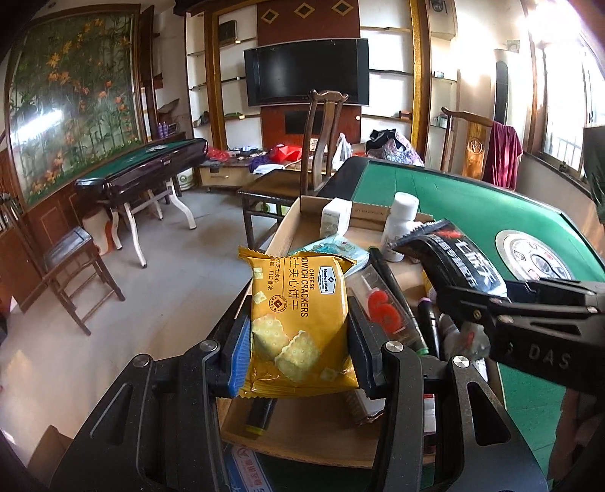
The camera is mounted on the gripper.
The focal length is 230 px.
<question>In this picture, how far from the camera is the yellow cracker packet? Don't guess: give "skip" if it isn't shown.</question>
<answer>about 10.1 cm</answer>
<question>What's the length of the vector from point (209,326) to point (438,154)?</question>
<answer>about 234.3 cm</answer>
